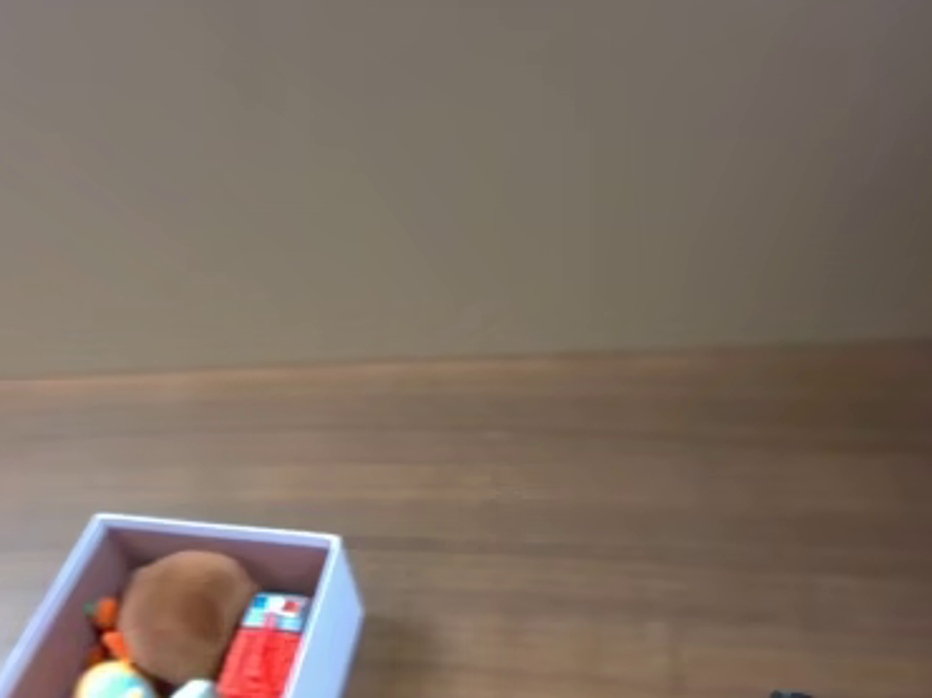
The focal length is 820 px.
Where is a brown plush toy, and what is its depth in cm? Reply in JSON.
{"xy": [190, 593], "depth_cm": 54.1}
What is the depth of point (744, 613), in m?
0.55
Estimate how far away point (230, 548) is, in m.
0.58
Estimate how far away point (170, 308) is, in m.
0.81
